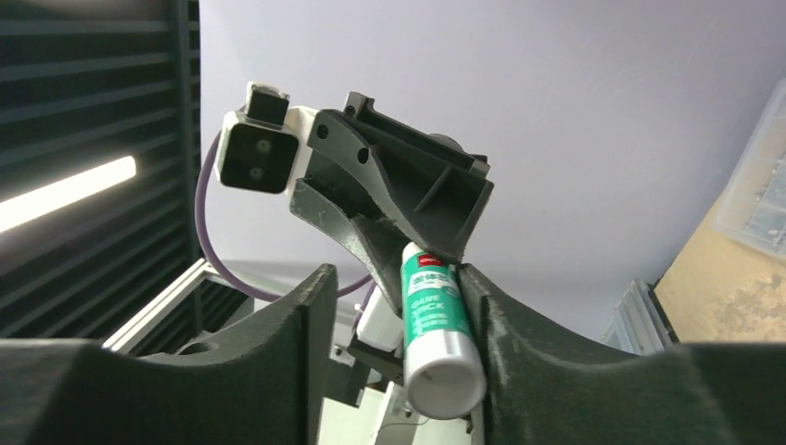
(1) left/right distance from the fingertips to the glue stick seen at column 443, row 368
Solution: 0.5 inches right
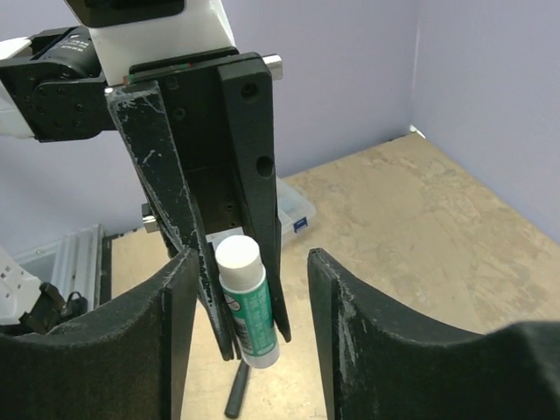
(2) left/right distance from the fingertips to the white cap seen at column 238, row 251
Solution: 0.2 inches left
